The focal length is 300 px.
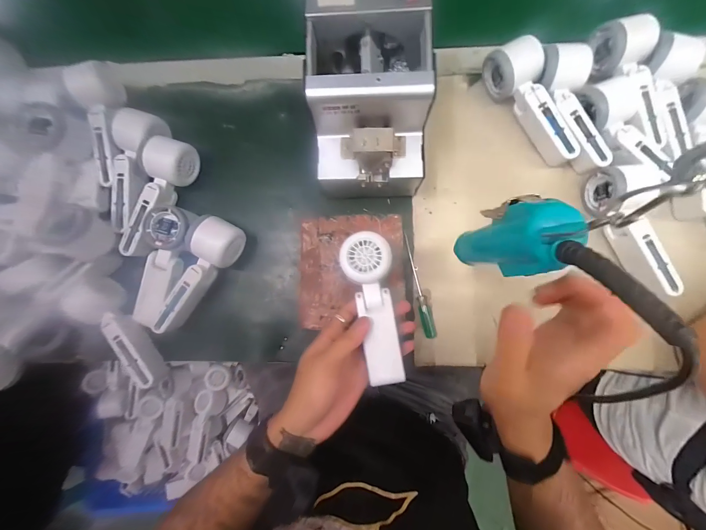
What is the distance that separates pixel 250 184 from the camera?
50.8 centimetres

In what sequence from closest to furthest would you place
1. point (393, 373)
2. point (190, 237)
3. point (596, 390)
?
point (393, 373), point (190, 237), point (596, 390)

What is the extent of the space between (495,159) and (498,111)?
0.217 ft

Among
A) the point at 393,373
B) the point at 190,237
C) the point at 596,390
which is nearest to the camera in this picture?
the point at 393,373

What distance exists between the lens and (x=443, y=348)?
398 mm

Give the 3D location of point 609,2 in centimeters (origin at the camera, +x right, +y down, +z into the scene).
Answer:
(76.7, -78.2, 89.2)

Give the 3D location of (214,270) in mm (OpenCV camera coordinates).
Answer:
(-186, 7, 400)

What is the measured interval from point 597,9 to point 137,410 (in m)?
1.665

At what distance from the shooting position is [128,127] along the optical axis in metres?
0.391

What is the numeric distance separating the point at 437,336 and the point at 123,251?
0.411 metres

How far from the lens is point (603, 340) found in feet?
0.674

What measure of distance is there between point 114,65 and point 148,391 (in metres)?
0.594

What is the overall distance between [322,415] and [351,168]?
0.266 meters

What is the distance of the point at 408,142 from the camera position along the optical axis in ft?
1.113

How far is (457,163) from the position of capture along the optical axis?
1.369 ft

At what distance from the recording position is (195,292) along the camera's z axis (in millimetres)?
388

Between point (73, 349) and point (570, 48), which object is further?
point (73, 349)

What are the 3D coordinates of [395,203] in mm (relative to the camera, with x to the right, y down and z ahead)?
(58, -85, 411)

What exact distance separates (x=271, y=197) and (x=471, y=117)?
0.350 meters

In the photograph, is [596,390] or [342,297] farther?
[596,390]

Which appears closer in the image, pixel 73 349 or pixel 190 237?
pixel 190 237

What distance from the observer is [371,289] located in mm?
329

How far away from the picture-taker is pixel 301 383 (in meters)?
0.289
